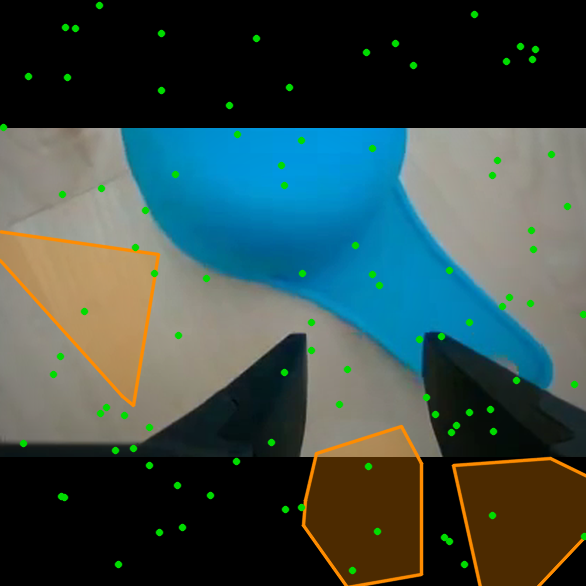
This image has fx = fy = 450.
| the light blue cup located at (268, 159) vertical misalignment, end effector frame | Up: 4.5 cm. |
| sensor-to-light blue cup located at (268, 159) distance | 8.9 cm. |
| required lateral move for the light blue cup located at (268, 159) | Left. |
